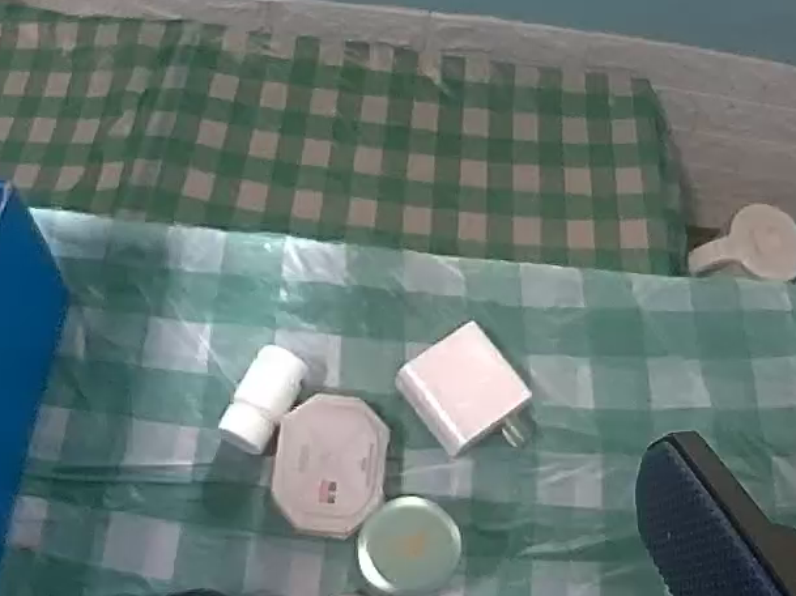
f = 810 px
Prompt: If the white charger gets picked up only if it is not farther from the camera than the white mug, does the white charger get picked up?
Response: yes

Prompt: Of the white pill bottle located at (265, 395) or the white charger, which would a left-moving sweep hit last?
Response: the white pill bottle

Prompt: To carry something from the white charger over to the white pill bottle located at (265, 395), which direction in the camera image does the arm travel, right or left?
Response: left

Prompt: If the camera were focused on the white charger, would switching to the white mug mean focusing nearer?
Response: no

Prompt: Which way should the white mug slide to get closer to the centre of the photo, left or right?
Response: left

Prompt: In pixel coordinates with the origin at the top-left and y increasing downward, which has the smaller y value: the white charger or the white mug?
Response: the white mug

